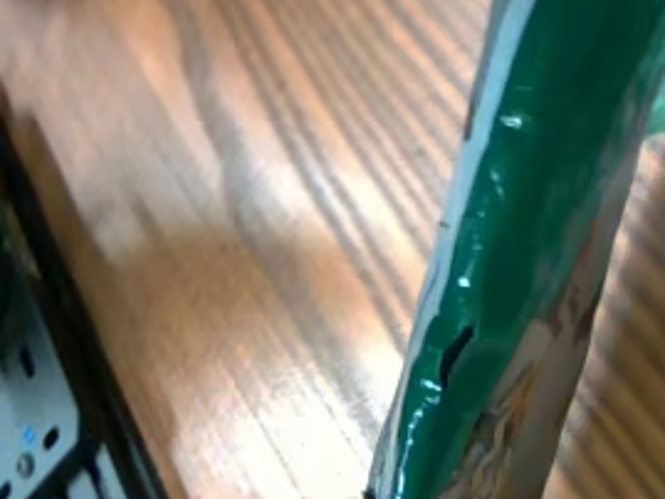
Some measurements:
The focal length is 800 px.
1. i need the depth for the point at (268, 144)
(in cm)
about 29.7 cm
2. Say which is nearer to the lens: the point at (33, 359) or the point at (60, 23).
the point at (33, 359)
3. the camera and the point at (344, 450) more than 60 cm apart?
no
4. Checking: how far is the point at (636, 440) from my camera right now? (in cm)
about 20.0 cm
